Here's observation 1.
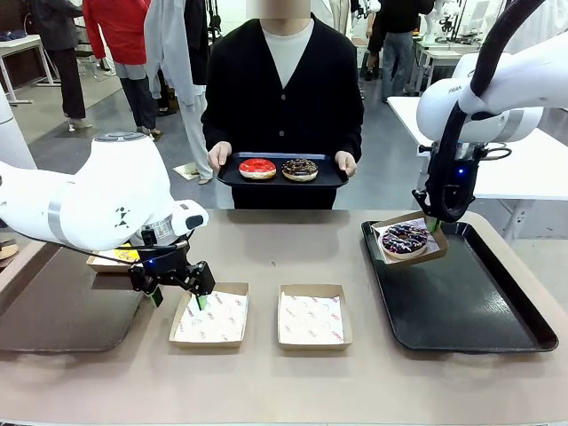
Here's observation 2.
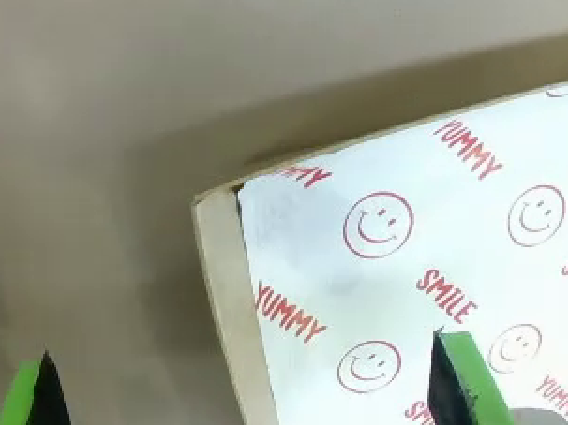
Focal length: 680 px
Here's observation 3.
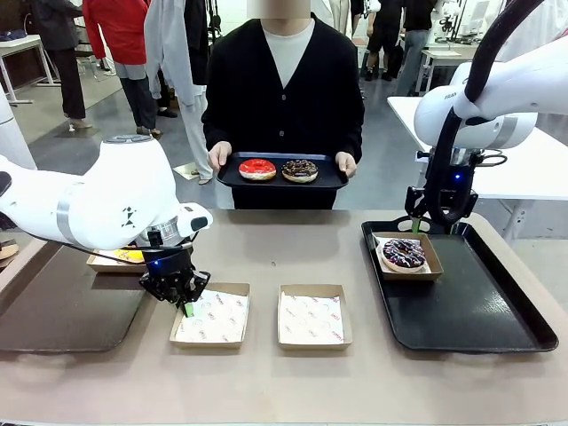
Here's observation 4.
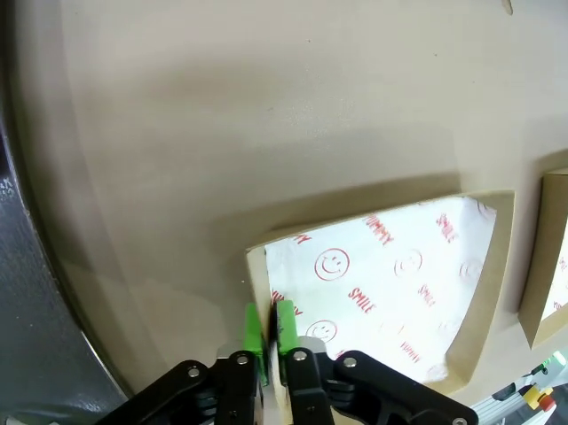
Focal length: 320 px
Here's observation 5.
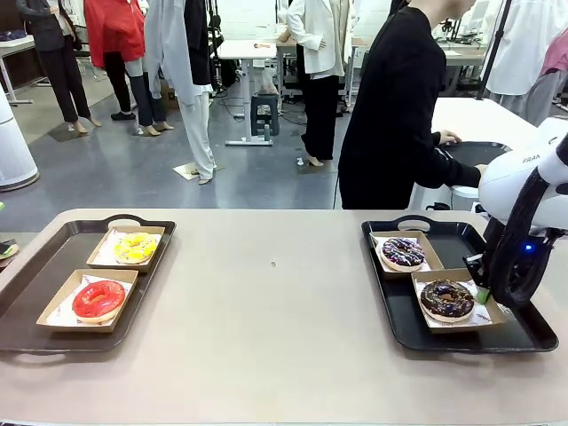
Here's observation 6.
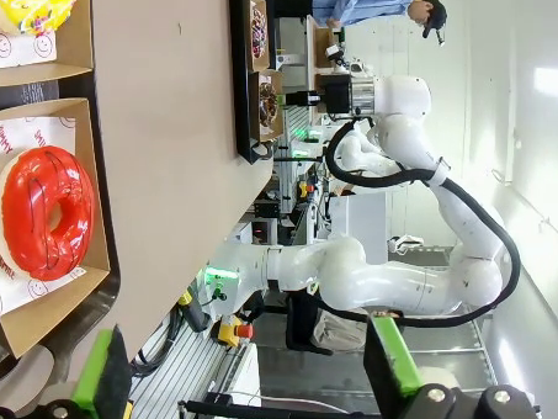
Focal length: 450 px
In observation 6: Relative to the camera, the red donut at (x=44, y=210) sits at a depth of 0.26 m.
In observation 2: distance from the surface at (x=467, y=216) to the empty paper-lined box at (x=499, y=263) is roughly 0.02 m
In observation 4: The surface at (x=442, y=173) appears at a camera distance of 0.15 m.
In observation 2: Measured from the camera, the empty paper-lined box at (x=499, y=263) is 0.18 m away.
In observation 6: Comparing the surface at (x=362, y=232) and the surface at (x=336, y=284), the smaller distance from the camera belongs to the surface at (x=336, y=284).
